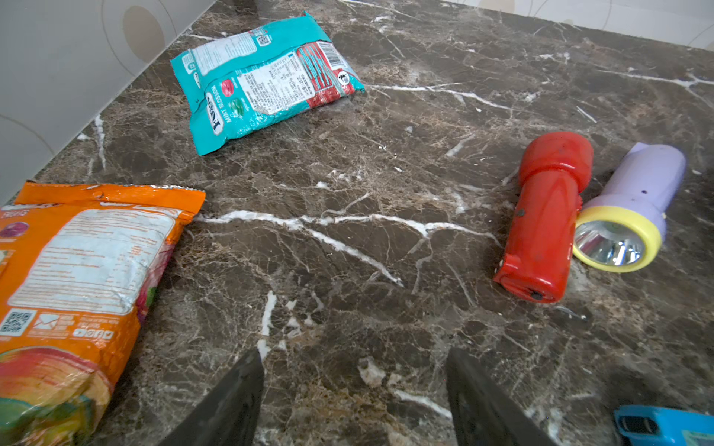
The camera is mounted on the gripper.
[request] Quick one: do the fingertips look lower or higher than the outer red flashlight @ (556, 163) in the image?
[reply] lower
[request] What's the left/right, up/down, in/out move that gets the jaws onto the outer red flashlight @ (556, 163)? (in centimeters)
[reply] 14.8 cm to the right; 4.2 cm up; 11.9 cm forward
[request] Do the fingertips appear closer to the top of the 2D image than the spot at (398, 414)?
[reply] yes
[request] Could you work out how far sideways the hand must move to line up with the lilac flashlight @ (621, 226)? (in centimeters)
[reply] 17.3 cm to the right
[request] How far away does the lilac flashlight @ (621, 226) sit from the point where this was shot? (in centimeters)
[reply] ~16.1 cm
